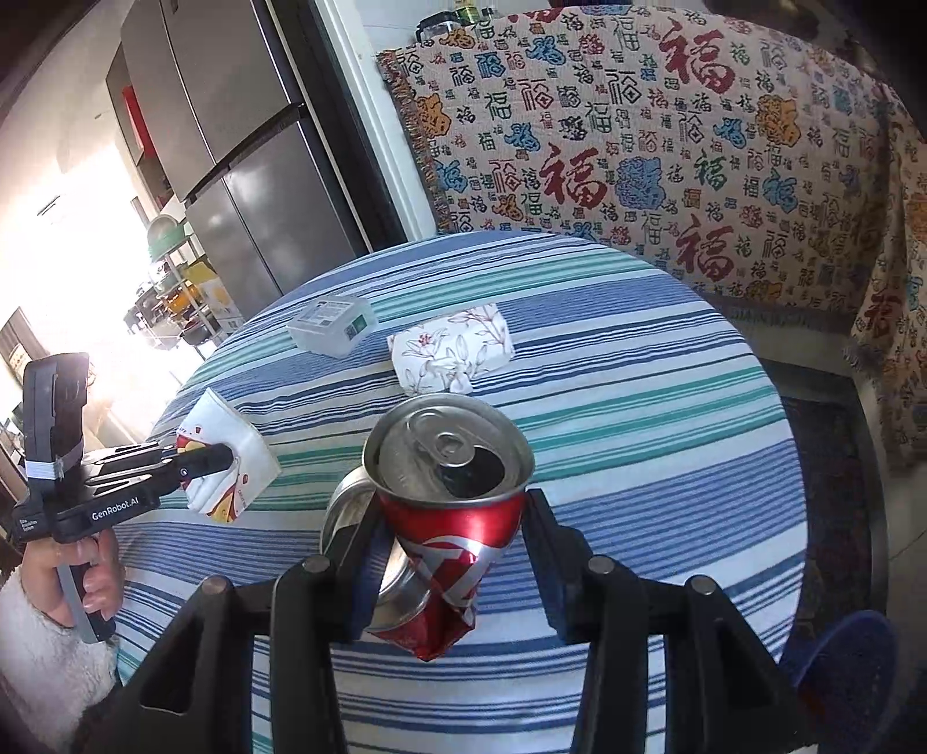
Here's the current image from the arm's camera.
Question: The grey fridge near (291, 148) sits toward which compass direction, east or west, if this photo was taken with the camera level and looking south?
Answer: east

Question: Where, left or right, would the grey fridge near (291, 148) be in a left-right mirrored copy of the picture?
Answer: right

